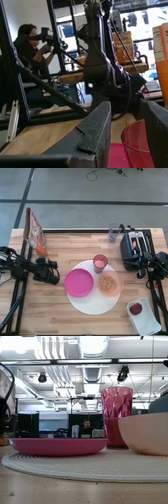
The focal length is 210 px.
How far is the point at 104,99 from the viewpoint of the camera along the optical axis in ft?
1.814

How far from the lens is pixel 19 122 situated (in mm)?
820

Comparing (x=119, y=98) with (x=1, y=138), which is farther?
(x=1, y=138)

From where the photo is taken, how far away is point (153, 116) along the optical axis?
3.44 inches

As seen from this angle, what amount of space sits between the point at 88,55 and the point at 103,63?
52 mm

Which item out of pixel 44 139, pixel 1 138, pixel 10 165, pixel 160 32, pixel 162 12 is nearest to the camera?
pixel 10 165

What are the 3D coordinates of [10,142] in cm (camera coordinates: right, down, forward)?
(-23.5, 18.9, 71.8)

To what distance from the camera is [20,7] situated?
12.591ft

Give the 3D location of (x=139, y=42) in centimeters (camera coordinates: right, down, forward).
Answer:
(115.2, -85.8, 420.3)

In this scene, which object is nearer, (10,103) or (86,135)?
(86,135)

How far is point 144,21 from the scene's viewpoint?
13.584ft

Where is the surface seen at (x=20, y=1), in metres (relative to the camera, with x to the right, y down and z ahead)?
(-1.107, -1.455, 3.824)

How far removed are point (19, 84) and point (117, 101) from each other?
0.389 metres

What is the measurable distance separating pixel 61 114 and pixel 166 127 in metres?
0.787

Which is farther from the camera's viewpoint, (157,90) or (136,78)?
(157,90)

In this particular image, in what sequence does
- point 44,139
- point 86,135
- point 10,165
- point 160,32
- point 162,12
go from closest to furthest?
point 10,165 < point 86,135 < point 160,32 < point 44,139 < point 162,12

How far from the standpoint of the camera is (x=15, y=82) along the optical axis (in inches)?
31.15

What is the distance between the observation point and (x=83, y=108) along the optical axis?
78.8 centimetres

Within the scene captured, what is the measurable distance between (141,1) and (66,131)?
13.258ft

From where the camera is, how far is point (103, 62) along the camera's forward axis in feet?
1.785

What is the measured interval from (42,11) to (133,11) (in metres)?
1.790

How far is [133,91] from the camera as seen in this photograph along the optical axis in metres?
0.590

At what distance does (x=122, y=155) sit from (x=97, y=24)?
0.347 meters
